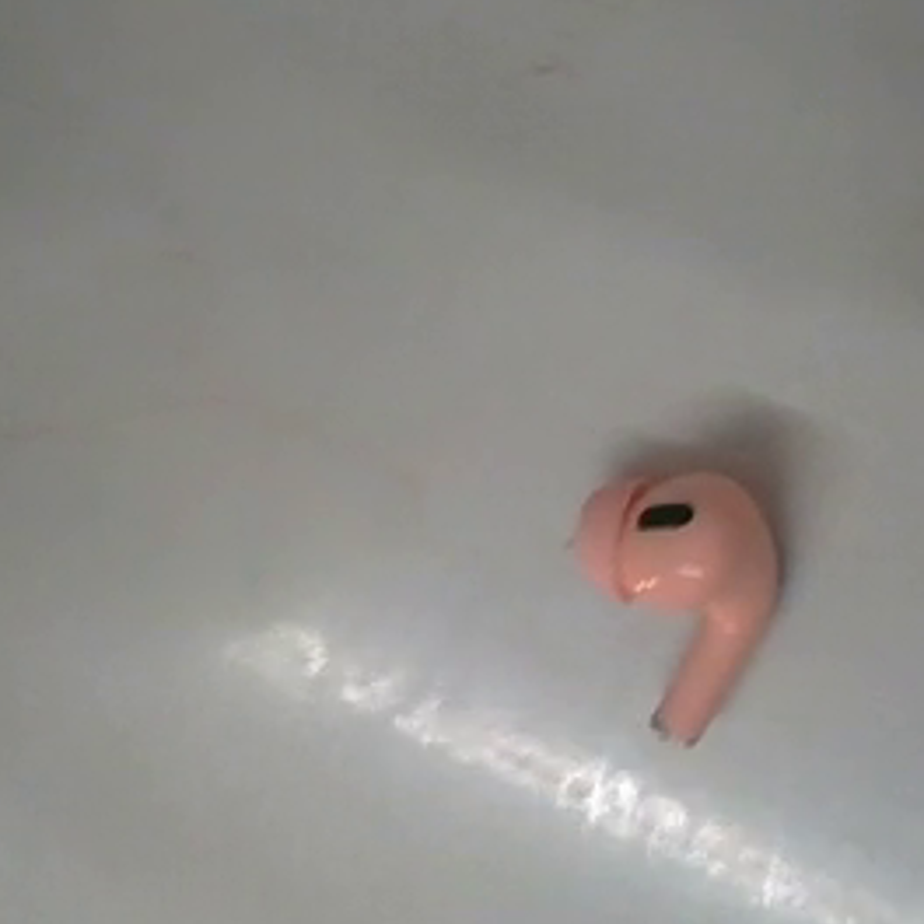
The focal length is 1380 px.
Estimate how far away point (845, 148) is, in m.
0.14
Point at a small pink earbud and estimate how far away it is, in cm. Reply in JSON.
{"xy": [684, 540], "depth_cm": 14.2}
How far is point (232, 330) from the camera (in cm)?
17.0
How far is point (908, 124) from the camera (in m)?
0.14
